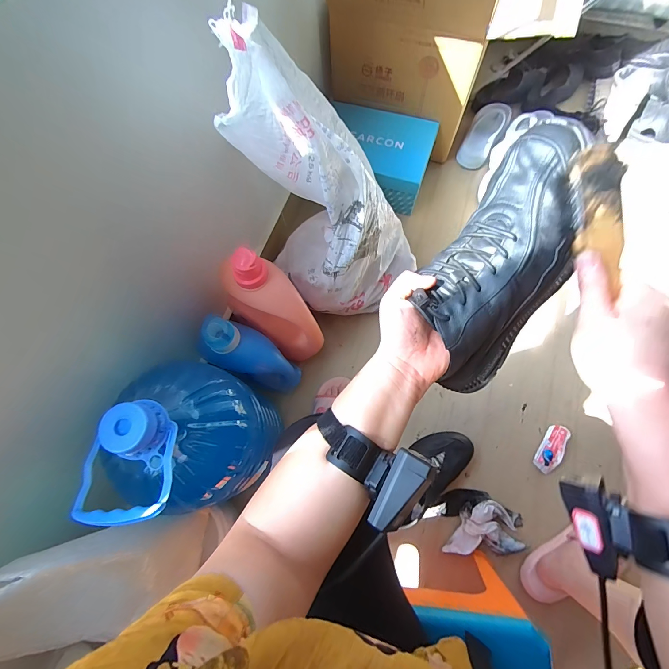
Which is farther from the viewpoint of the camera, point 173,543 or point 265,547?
point 173,543

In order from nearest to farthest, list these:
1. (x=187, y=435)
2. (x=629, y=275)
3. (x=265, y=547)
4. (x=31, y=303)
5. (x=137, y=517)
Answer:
1. (x=265, y=547)
2. (x=31, y=303)
3. (x=137, y=517)
4. (x=187, y=435)
5. (x=629, y=275)

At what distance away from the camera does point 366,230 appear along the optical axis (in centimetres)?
63.8

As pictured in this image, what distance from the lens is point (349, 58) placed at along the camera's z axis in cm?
92.6

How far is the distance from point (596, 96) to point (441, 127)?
0.67 m

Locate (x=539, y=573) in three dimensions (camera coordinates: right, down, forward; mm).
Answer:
(427, 498, 692)

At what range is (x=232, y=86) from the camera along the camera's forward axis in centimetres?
34.8

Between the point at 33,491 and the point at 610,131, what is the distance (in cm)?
181.5

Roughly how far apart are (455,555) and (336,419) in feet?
2.08

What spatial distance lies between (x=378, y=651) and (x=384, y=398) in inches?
7.05

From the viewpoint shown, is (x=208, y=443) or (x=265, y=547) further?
(x=208, y=443)

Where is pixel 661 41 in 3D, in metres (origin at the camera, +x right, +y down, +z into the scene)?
(1.132, -1.016, 1.150)

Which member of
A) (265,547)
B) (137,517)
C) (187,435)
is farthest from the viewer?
(187,435)

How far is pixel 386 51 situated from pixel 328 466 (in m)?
1.06

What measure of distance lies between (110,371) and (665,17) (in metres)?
1.98

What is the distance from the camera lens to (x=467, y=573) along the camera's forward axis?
707mm

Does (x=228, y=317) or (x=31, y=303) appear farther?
(x=228, y=317)

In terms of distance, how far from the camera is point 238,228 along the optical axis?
0.83m

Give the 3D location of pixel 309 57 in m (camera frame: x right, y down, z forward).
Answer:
(-0.071, -0.772, 0.925)

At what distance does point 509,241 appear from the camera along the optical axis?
0.29 m

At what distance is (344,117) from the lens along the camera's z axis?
1.04 m

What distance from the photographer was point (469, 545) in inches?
27.79

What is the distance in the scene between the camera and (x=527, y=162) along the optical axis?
0.949ft
